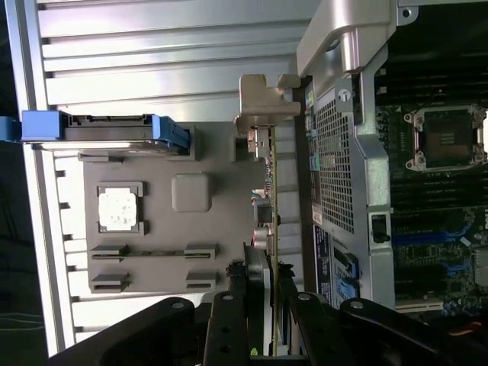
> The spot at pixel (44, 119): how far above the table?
It's 15.9 centimetres up.
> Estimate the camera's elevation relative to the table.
The camera is at 36.3 centimetres.
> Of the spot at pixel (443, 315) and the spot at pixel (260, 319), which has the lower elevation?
The spot at pixel (443, 315) is lower.
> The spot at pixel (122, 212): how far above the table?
It's 2.0 centimetres up.
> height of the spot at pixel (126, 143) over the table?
Its height is 14.7 centimetres.
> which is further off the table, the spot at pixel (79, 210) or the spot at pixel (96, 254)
It's the spot at pixel (96, 254).
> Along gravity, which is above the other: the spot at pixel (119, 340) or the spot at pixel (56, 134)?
It's the spot at pixel (119, 340).
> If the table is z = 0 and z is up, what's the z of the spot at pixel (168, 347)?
It's 27.1 centimetres up.
